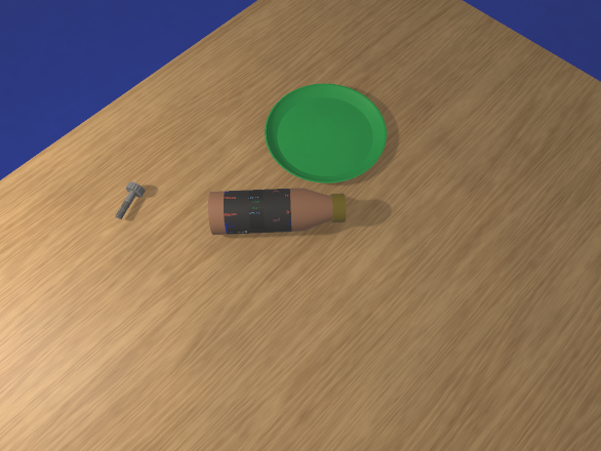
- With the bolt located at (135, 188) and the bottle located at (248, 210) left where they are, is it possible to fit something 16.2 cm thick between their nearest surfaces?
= no
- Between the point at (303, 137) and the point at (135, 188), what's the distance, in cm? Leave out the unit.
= 19.7
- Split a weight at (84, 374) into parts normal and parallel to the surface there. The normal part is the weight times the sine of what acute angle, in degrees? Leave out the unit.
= 90
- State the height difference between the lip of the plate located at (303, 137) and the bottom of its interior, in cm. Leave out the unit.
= 0.9
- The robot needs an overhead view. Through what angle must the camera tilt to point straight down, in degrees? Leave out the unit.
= 25
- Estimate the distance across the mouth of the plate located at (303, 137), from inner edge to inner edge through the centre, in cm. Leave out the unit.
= 13.6
